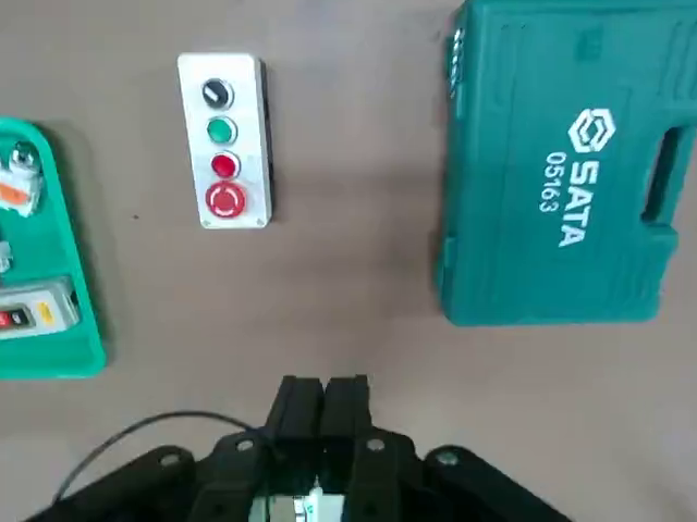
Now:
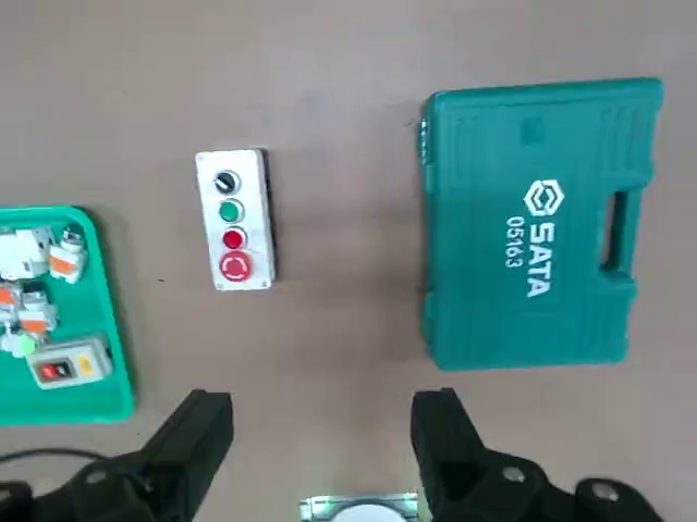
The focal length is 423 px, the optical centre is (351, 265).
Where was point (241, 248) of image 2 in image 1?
[233, 177]
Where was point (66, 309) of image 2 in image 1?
[20, 247]
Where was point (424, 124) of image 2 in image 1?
[457, 35]
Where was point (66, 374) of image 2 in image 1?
[23, 323]
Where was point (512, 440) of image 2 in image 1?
[517, 402]
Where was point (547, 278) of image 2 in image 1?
[583, 226]
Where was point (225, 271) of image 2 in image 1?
[213, 205]
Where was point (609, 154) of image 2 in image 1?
[673, 80]
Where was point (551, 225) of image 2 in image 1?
[596, 164]
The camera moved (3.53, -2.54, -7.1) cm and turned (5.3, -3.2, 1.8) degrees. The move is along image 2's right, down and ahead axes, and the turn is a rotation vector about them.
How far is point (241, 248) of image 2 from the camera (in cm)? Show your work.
Match in image 1: (233, 177)
Lens distortion: small
Without the rotation = (233, 177) rotated by (-5.3, 3.2, -1.8) degrees = (258, 221)
Parallax in y = 221 - 248 = -27 px
Pixels from centre = 221 - 265 = -44 px
Depth = (focal length · move down - pixels from centre · move ahead) / parallax = (423 · (-2.54) - (-44) · (-7.1)) / (-27) = (-1074.42 - 312.4) / (-27) = -1386.82 / (-27) = 51.4 cm
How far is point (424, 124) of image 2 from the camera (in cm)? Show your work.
Match in image 1: (457, 35)
Lens distortion: small
Without the rotation = (457, 35) rotated by (-5.3, 3.2, -1.8) degrees = (471, 77)
Parallax in x = 471 - 424 = 47 px
Pixels from centre = 471 - 351 = 120 px
Depth = (focal length · move right - pixels from centre · move ahead) / parallax = (423 · 3.53 - 120 · (-7.1)) / 47 = (1493.19 - (-852)) / 47 = 2345.19 / 47 = 49.9 cm
